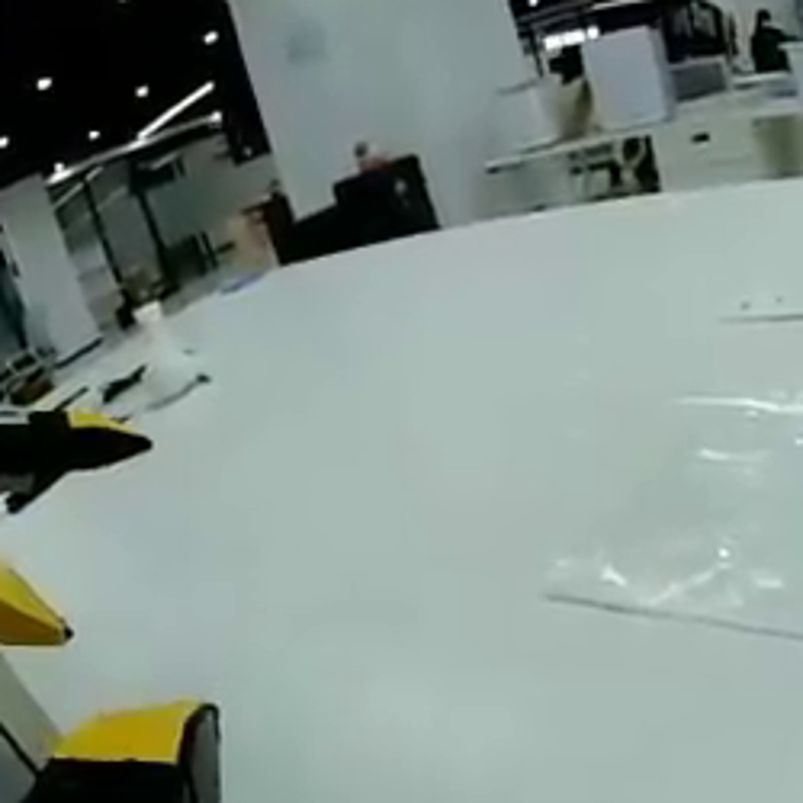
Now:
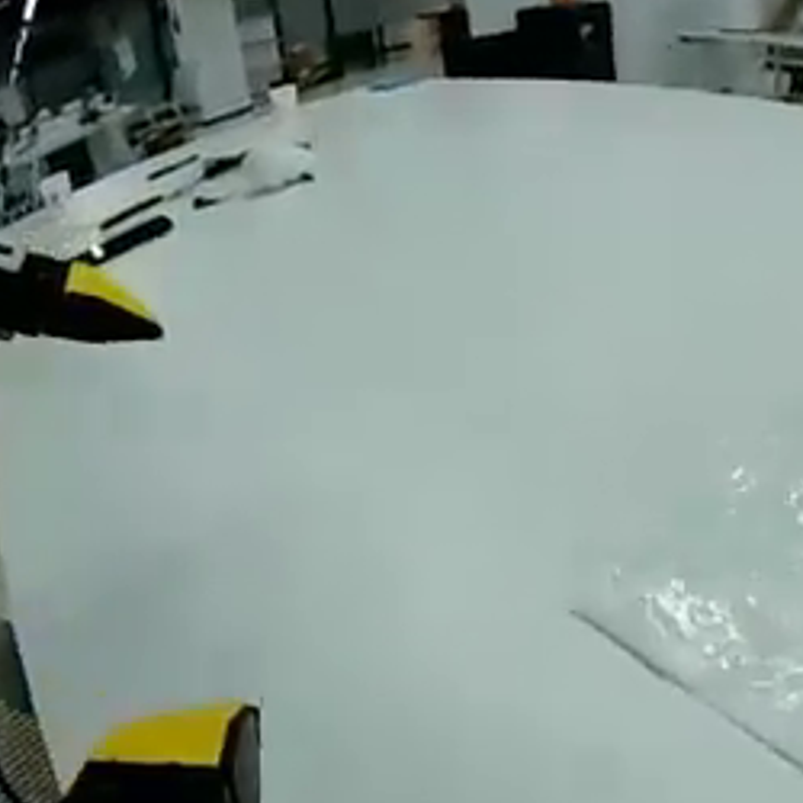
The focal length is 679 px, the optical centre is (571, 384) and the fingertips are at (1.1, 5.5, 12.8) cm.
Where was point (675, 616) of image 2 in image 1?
[624, 575]
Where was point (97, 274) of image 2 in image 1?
[93, 414]
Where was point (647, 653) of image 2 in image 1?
[612, 602]
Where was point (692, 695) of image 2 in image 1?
[656, 617]
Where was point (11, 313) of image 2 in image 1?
[28, 457]
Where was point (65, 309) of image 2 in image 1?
[75, 442]
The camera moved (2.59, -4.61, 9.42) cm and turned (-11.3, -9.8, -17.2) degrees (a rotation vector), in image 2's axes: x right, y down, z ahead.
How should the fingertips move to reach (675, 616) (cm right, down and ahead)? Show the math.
Match in image 1: (624, 575)
Lens distortion: small
With the camera's turn undone = (624, 575) rotated by (11.3, 9.8, 17.2) degrees = (699, 465)
Parallax in y = 465 - 616 = -151 px
Pixels from centre = 465 - 384 = 81 px
Depth = (focal length * move down - pixels from centre * move ahead) / parallax = (679 * (-4.61) - 81 * 9.42) / (-151) = (-3130.19 - 763.02) / (-151) = -3893.21 / (-151) = 25.8 cm
Right of the camera ~ 4.1 cm
Down from the camera ~ 9.3 cm
Offset = (right, down, depth) - fingertips = (4.1, 9.3, 25.8) - (1.1, 5.5, 12.8) = (3.0, 3.8, 13.0) cm
Would closing now pinch that exact spot? no
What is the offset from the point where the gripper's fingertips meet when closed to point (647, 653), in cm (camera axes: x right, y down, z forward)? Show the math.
Match in image 1: (612, 602)
Lens distortion: noticeable, but triangulation still works here
With the camera's turn undone = (612, 602) rotated by (11.3, 9.8, 17.2) degrees = (679, 485)
Parallax in y = 485 - 653 = -168 px
Pixels from centre = 485 - 384 = 101 px
Depth = (focal length * move down - pixels from centre * move ahead) / parallax = (679 * (-4.61) - 101 * 9.42) / (-168) = (-3130.19 - 951.42) / (-168) = -4081.61 / (-168) = 24.3 cm
Right of the camera ~ 2.9 cm
Down from the camera ~ 10.2 cm
Offset = (right, down, depth) - fingertips = (2.9, 10.2, 24.3) - (1.1, 5.5, 12.8) = (1.8, 4.7, 11.5) cm
Would closing now pinch that exact spot? no
